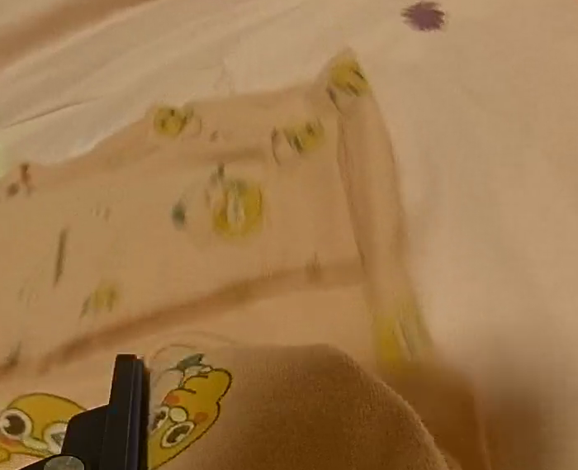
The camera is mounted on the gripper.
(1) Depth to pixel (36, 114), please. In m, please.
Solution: Approximately 0.354 m
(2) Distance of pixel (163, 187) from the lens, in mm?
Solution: Approximately 265 mm
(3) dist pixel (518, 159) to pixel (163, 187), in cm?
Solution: Approximately 18.1 cm
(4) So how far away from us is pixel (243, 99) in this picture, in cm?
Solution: Approximately 28.6 cm
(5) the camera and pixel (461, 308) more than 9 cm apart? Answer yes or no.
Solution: Yes
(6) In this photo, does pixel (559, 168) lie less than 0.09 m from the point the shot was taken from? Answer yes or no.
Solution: No
